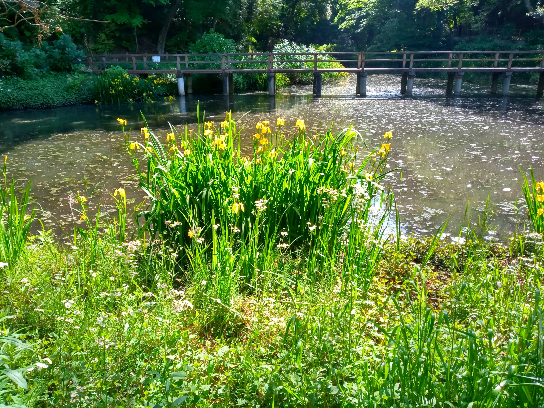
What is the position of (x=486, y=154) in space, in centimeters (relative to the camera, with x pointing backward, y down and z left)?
(-788, -90, -388)

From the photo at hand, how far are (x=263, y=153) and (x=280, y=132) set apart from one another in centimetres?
563

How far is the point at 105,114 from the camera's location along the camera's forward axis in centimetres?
1323

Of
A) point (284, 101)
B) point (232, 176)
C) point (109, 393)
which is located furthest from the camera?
point (284, 101)

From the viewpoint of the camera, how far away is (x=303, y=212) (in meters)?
3.43

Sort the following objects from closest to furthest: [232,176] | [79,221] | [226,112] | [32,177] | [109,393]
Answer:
1. [109,393]
2. [232,176]
3. [79,221]
4. [32,177]
5. [226,112]

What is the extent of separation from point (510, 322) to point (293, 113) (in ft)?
36.9

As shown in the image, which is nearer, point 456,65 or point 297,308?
point 297,308

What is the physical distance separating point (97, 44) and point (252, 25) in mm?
10614

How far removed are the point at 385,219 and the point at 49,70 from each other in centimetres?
1536

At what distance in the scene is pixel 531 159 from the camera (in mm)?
7370

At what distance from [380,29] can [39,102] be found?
1245 inches

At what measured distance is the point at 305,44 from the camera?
140 feet

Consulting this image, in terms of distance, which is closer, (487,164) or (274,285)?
(274,285)

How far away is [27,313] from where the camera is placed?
237 centimetres

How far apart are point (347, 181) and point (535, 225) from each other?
1.41 meters

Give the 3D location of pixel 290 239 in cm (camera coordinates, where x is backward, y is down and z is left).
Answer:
(-355, 29, -15)

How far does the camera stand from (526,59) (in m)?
16.2

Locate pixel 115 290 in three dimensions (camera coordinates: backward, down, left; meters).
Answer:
(-2.62, 0.52, 0.95)

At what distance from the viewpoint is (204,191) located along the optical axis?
10.4 ft

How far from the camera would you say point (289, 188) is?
134 inches

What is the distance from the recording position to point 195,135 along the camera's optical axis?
8172 mm

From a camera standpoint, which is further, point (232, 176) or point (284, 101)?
point (284, 101)
